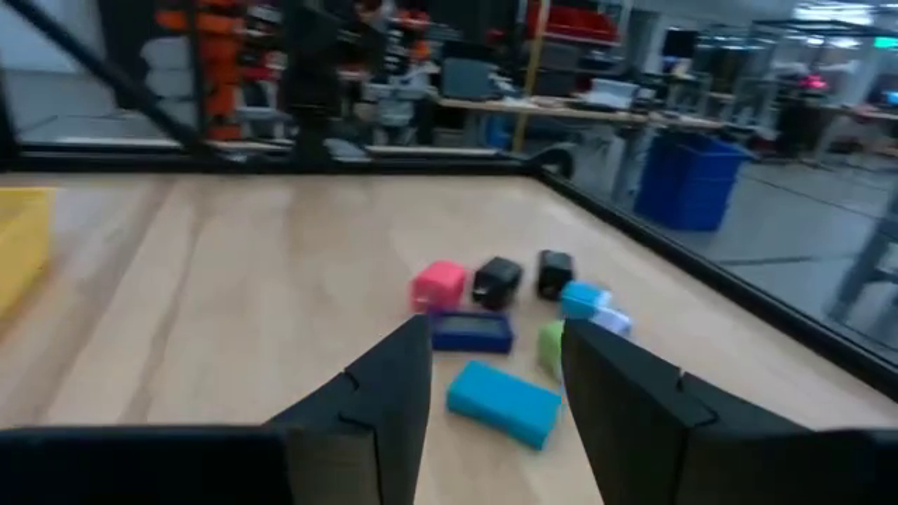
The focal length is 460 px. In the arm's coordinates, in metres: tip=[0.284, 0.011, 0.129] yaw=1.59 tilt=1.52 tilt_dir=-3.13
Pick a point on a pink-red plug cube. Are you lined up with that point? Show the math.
Pink-red plug cube: at (438, 285)
Where the gripper would land if lowered vertically: below the picture
Offset right in the picture ≈ -0.014 m
Offset up in the picture ≈ 0.218 m
Picture right, in the arm's axes = (cos(yaw), sin(yaw)) = (cos(1.59), sin(1.59)) = (-0.019, 1.000)
Picture up, in the arm's axes = (-sin(yaw), cos(yaw)) = (-1.000, -0.019)
Move = offset right × picture right + offset up × picture up = -0.014 × (-0.019, 1.000) + 0.218 × (-1.000, -0.019) = (-0.218, -0.018) m
New position = tip + move = (0.284, 0.011) + (-0.218, -0.018) = (0.066, -0.007) m
Length of the move = √((-0.218)² + (-0.018)²) = 0.219 m
Lined up (within 0.02 m)? 0.219 ≥ 0.02, so no
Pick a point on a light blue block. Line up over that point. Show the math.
Light blue block: at (491, 397)
Where the gripper would land if lowered vertically: below the picture
Offset right in the picture ≈ 0.021 m
Offset up in the picture ≈ 0.119 m
Picture right, in the arm's axes = (cos(yaw), sin(yaw)) = (cos(1.59), sin(1.59)) = (-0.019, 1.000)
Picture up, in the arm's axes = (-sin(yaw), cos(yaw)) = (-1.000, -0.019)
Move = offset right × picture right + offset up × picture up = 0.021 × (-0.019, 1.000) + 0.119 × (-1.000, -0.019) = (-0.119, 0.019) m
New position = tip + move = (0.284, 0.011) + (-0.119, 0.019) = (0.165, 0.030) m
Length of the move = √((-0.119)² + 0.019²) = 0.121 m
Lined up before moving (within 0.02 m)? 0.121 ≥ 0.02, so no
